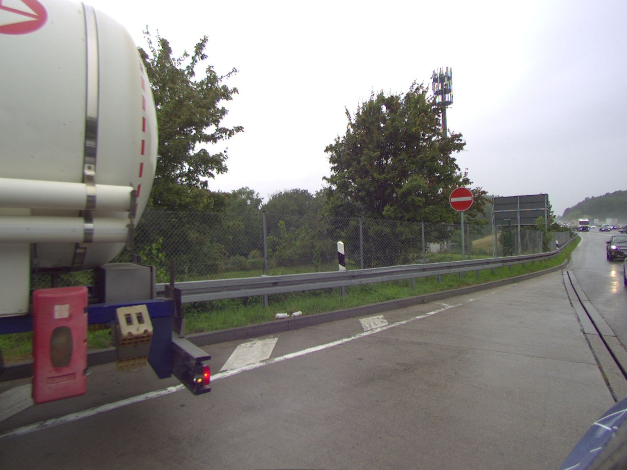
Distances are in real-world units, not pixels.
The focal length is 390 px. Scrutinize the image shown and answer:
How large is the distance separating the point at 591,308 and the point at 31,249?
986cm

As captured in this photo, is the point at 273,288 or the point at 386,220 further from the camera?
the point at 386,220

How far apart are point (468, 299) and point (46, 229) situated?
891 cm

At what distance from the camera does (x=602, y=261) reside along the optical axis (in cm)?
2308

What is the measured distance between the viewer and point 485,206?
66.6 ft

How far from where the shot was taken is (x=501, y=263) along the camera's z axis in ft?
43.2

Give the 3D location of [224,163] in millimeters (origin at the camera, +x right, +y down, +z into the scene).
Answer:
(-3089, -2385, 13421)

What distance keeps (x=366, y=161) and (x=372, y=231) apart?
10.2 ft

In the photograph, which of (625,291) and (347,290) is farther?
(625,291)

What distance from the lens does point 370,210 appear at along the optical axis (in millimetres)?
18668

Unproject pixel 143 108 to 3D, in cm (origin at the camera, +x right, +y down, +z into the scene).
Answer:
(-120, -86, 268)

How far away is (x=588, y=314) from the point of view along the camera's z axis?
9.64 metres

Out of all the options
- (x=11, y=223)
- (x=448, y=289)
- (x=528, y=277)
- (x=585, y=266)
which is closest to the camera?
(x=11, y=223)

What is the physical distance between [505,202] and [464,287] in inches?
1185

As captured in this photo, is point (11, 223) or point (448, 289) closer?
point (11, 223)

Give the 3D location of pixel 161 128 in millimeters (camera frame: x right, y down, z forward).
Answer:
(-1186, -801, 2969)

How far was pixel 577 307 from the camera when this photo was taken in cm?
852

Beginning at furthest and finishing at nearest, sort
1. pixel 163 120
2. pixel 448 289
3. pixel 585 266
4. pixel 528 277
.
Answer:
pixel 585 266
pixel 528 277
pixel 448 289
pixel 163 120

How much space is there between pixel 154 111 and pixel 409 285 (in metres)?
8.96

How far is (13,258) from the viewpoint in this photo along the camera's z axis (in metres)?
2.23

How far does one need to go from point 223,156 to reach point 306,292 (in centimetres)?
752

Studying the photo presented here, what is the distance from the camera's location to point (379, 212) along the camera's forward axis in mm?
19044

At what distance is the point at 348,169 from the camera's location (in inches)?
740
